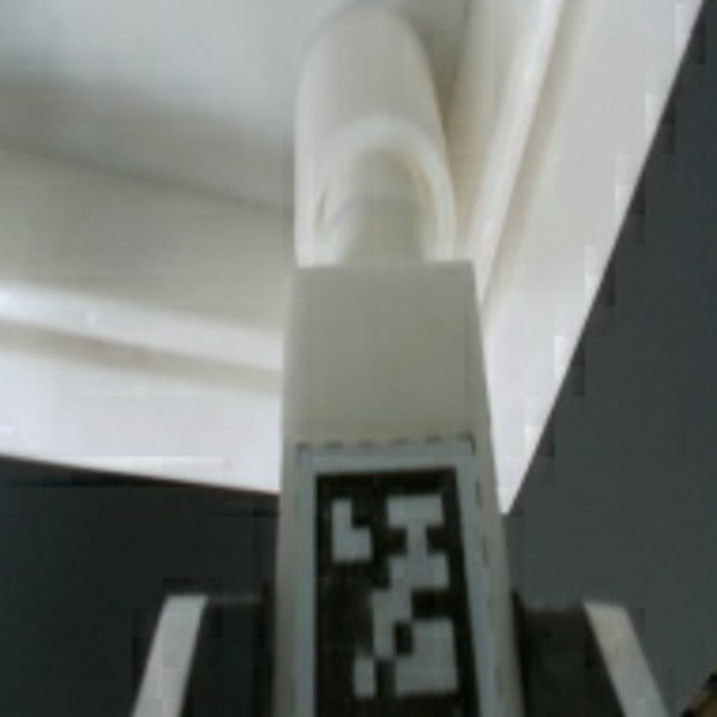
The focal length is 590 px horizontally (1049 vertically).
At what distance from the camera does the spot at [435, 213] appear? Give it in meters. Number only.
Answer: 0.101
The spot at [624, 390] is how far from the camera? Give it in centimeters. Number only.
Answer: 19.2
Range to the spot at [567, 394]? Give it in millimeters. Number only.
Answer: 192
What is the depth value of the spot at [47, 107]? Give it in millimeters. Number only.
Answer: 135
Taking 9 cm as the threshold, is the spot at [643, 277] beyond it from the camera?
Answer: Yes.
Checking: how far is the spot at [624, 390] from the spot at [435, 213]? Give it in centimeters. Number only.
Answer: 11.7
